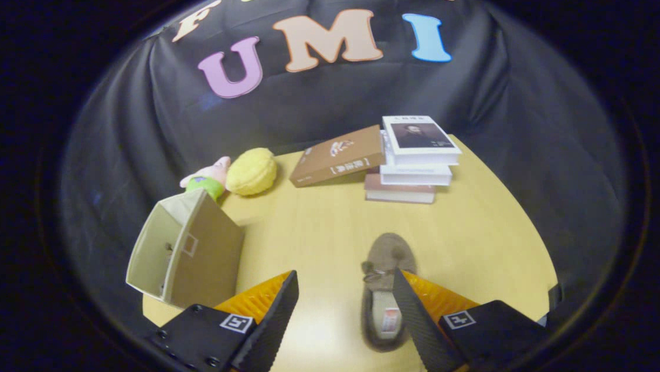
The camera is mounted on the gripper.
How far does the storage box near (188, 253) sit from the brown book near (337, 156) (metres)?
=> 0.431 m.
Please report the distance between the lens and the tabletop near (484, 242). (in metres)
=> 0.291 m.
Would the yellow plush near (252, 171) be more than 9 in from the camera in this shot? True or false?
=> True.
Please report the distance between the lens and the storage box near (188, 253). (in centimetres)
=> 24.5 cm.
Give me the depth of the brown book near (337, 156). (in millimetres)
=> 506 mm.
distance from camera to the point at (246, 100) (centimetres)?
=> 69.5 cm.
